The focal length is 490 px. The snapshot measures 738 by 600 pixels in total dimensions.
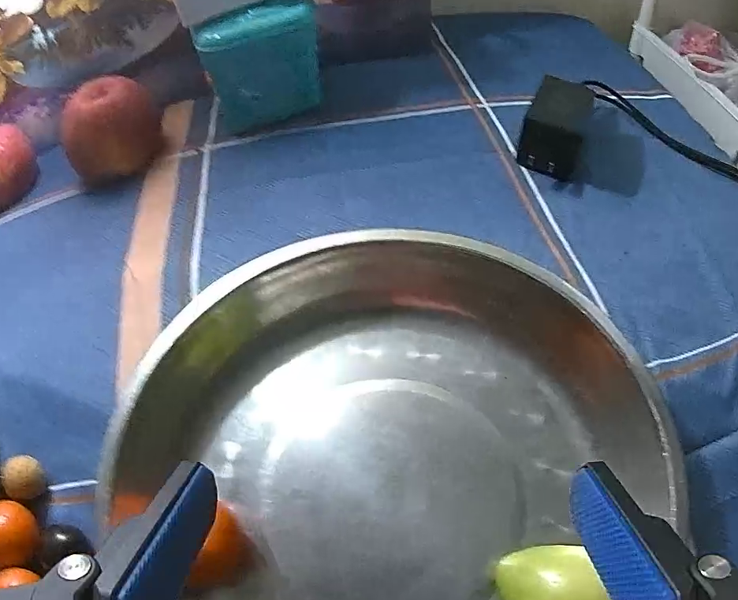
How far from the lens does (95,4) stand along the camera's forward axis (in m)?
0.29

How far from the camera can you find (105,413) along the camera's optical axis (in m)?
0.22

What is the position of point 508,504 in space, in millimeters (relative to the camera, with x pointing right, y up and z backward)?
(59, -85, -185)

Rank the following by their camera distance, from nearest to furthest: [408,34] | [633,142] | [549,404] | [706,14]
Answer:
[549,404] < [633,142] < [408,34] < [706,14]

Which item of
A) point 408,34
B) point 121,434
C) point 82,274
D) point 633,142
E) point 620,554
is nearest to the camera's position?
point 620,554

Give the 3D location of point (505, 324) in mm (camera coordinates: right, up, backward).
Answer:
(64, -11, -219)

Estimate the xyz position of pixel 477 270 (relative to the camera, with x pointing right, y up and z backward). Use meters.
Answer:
(0.049, 0.014, -0.218)

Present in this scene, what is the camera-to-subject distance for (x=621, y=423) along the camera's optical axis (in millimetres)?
180

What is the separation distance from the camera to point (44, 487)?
0.631ft

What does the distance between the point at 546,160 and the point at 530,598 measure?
24.4cm

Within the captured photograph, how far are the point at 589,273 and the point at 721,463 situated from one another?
0.12m

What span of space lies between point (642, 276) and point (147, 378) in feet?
0.85

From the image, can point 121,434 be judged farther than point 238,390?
No

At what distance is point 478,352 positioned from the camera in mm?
222

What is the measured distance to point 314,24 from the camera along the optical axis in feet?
0.94

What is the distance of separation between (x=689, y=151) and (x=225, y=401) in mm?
358

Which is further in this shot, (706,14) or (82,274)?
(706,14)

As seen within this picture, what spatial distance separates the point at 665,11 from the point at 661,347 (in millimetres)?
455

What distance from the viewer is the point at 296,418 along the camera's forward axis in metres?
0.21

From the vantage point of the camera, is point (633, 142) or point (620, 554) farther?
point (633, 142)

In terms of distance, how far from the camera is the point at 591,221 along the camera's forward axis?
0.27 metres

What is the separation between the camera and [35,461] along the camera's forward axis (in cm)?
19.4
